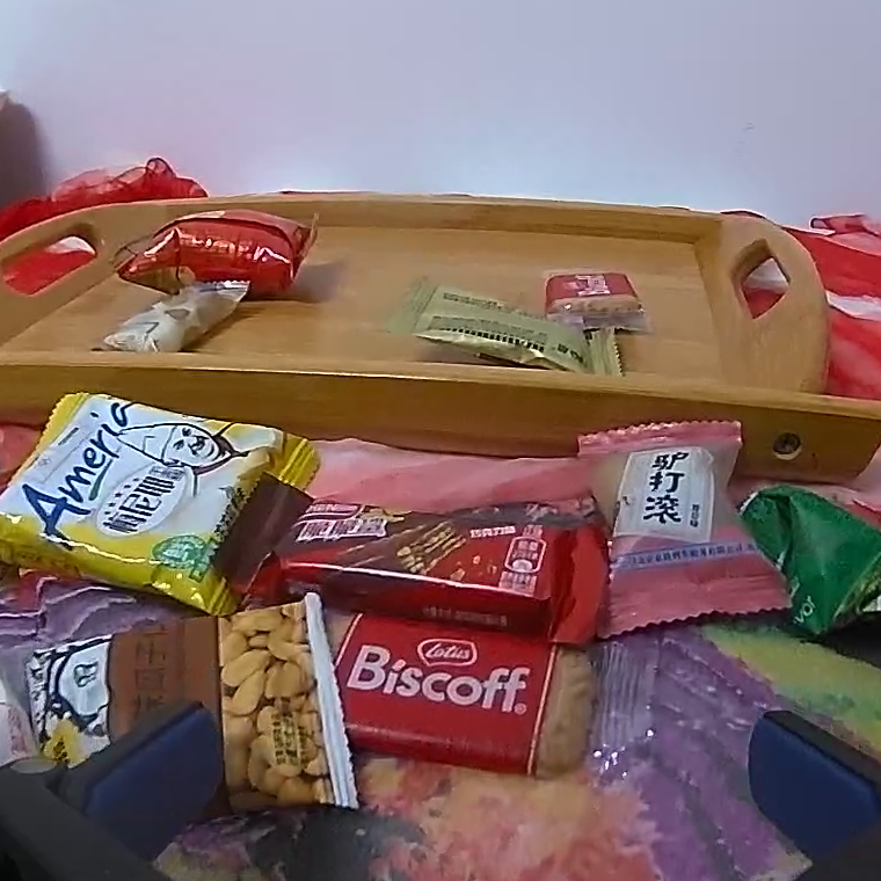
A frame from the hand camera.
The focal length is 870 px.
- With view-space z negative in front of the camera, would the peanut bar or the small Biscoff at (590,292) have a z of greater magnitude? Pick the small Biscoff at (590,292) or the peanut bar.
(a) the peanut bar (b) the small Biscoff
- b
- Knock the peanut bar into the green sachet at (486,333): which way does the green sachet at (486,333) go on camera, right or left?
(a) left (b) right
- b
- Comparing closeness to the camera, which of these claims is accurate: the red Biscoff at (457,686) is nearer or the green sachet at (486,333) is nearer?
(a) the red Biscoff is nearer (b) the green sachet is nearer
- a
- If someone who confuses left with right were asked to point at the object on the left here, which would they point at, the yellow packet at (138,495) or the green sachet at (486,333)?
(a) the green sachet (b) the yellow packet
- a
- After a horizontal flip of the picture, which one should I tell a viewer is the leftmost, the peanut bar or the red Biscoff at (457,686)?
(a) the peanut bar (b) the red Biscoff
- b
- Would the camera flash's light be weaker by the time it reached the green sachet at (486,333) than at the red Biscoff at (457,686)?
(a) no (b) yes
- b
